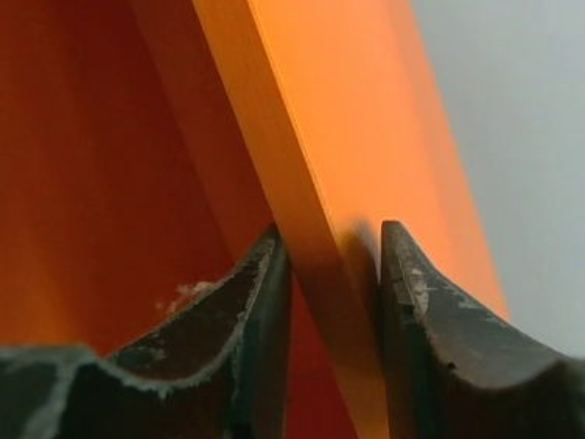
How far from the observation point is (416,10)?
584 mm

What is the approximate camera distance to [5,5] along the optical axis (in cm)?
27.2

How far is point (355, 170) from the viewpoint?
15.6 centimetres

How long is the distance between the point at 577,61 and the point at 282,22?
0.497 metres

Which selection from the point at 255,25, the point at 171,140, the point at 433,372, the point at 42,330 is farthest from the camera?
the point at 171,140

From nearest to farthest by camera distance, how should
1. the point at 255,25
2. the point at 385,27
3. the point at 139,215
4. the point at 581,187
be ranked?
1. the point at 255,25
2. the point at 385,27
3. the point at 139,215
4. the point at 581,187

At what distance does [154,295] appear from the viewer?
317 millimetres

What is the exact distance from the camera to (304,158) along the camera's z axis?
0.120m

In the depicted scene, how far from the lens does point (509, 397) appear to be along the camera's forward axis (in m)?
0.033

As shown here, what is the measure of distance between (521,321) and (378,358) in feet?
1.795

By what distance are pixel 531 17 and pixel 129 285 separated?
0.447 metres

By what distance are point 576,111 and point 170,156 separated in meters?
0.386

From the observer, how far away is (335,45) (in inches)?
6.68

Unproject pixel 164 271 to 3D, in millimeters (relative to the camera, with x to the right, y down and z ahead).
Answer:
(-66, 26, 327)

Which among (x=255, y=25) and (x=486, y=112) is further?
(x=486, y=112)

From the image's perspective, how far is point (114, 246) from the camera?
0.993 feet

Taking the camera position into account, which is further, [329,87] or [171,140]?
[171,140]

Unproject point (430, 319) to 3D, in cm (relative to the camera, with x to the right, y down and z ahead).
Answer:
(2.0, 1.4, 8.8)

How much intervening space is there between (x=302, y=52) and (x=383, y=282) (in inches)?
2.35

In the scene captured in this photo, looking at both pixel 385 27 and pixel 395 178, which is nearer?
pixel 395 178

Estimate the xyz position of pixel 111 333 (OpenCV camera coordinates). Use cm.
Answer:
(-8.0, 5.0, 28.4)

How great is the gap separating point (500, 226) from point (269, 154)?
496 mm

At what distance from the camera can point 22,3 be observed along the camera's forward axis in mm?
281
